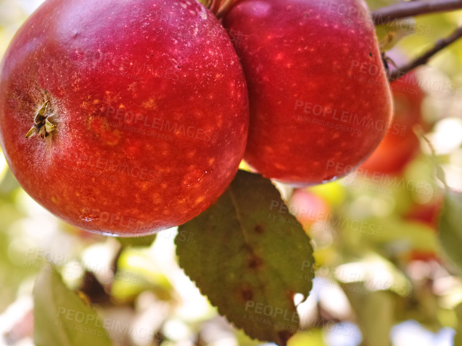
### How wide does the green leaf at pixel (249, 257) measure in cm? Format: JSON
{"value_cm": 3.7}

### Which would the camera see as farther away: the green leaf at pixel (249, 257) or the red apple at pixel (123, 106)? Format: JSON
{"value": "green leaf"}

